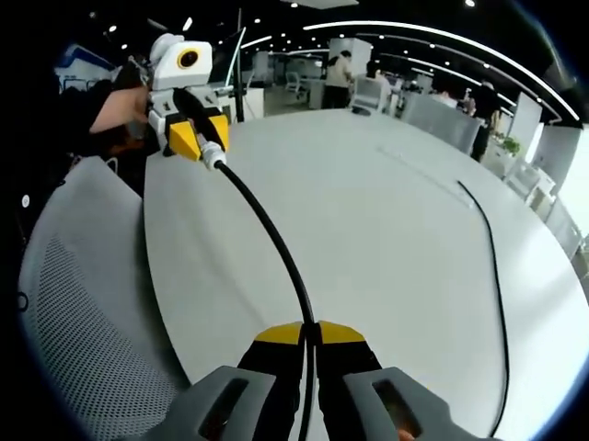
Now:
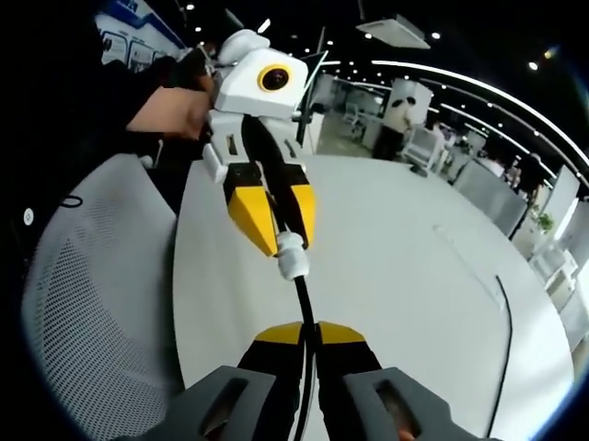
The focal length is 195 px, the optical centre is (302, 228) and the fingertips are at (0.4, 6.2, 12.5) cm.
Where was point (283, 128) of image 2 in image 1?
[203, 89]
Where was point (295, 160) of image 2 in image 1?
[213, 104]
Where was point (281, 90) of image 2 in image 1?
[194, 64]
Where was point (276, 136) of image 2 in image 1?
[198, 95]
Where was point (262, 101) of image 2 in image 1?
[183, 75]
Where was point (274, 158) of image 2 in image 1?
[197, 107]
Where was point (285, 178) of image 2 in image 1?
[204, 113]
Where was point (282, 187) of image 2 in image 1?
[203, 121]
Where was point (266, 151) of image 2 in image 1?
[191, 104]
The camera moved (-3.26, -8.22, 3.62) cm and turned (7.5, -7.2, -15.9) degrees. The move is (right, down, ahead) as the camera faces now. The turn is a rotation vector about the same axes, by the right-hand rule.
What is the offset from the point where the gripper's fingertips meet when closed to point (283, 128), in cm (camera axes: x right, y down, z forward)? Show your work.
In image 1: (203, 89)
Lens distortion: too large to triangulate
Depth ≈ 18.0 cm
Right of the camera ≈ -1.9 cm
Down from the camera ≈ -10.3 cm
From the fingertips = (right, down, depth) − fingertips = (-1.9, -10.3, 18.0) − (0.4, 6.2, 12.5) = (-2.3, -16.5, 5.5) cm
Is that point where the fingertips would close? no
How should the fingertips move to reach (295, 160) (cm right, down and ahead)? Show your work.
In image 1: (213, 104)
Lens distortion: too large to triangulate
Depth ≈ 16.3 cm
Right of the camera ≈ -0.6 cm
Down from the camera ≈ -6.0 cm
From the fingertips = (right, down, depth) − fingertips = (-0.6, -6.0, 16.3) − (0.4, 6.2, 12.5) = (-1.0, -12.2, 3.8) cm
Is that point where the fingertips would close? no
